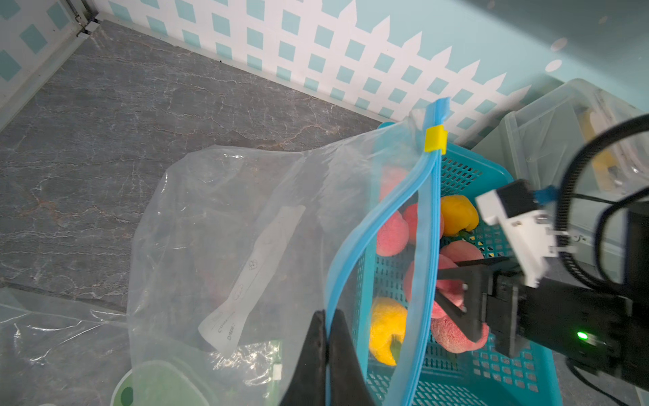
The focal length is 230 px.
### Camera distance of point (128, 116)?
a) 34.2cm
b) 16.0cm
a) 34.2cm

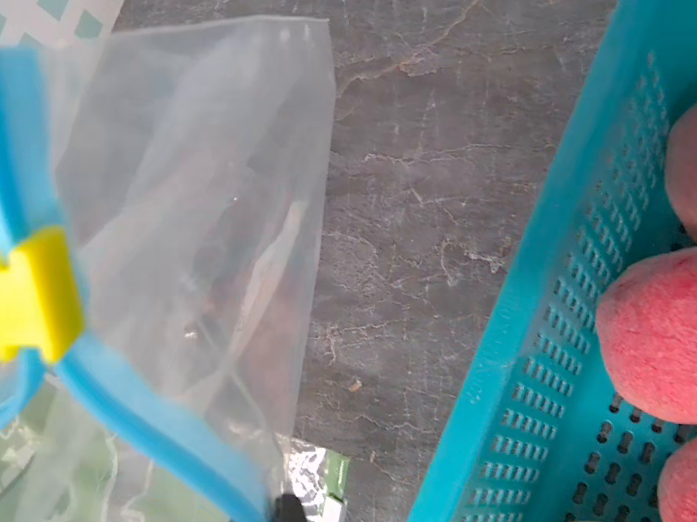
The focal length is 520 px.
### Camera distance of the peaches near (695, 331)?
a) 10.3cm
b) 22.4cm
b) 22.4cm

